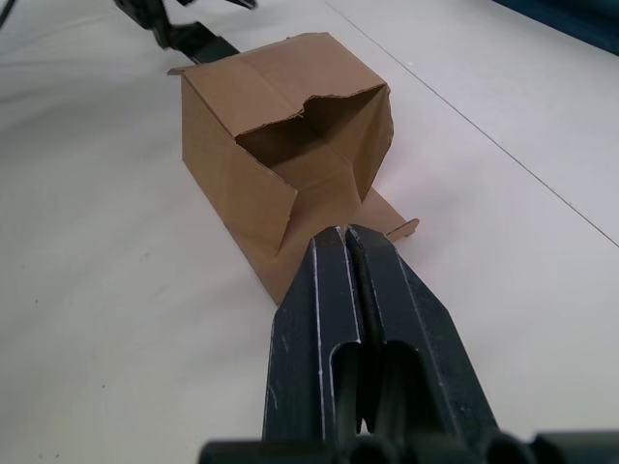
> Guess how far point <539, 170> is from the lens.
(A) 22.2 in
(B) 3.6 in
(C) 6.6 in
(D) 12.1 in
D
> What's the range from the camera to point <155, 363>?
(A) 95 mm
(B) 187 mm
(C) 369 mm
B
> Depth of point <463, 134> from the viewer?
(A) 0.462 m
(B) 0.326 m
B
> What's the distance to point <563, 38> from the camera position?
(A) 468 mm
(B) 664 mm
A
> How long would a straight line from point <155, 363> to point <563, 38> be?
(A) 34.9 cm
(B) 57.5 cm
B
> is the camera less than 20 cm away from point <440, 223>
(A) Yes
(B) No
B
